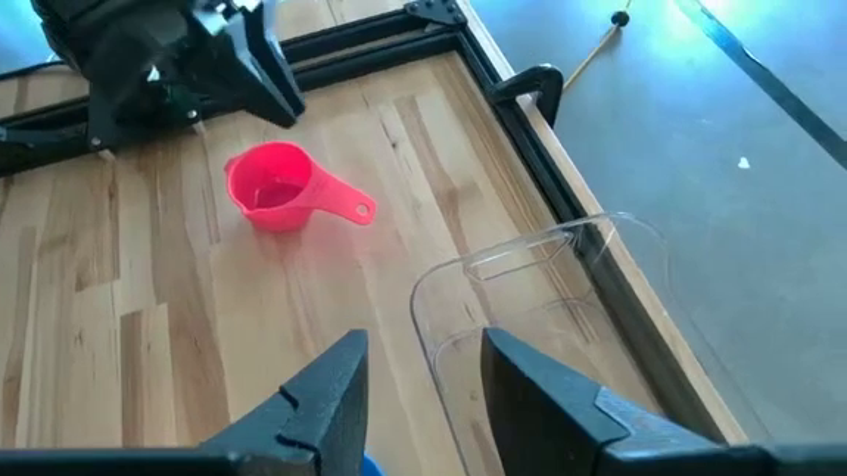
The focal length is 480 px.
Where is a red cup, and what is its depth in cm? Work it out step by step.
Position in the image: (279, 183)
Edges: (297, 145), (304, 225)
Size in pixels = √((304 - 297)² + (225 - 145)²) = 80 px
Actual size ≈ 7.5 cm
Depth = focal length · actual size / size in pixels = 480 · 7.5 / 80 = 45.0 cm
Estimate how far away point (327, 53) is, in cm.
57.2
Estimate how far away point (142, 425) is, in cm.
38.5
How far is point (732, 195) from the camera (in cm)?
145.5
